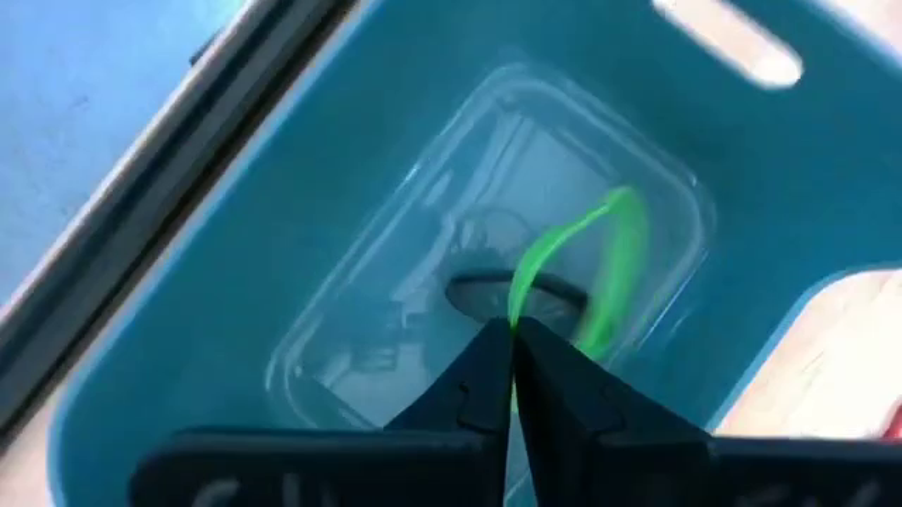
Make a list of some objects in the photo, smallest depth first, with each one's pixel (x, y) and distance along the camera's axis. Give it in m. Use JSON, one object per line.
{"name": "teal plastic bin", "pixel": [424, 144], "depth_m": 0.176}
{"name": "black oval object", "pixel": [555, 302], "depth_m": 0.178}
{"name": "clear plastic container", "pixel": [529, 152], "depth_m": 0.181}

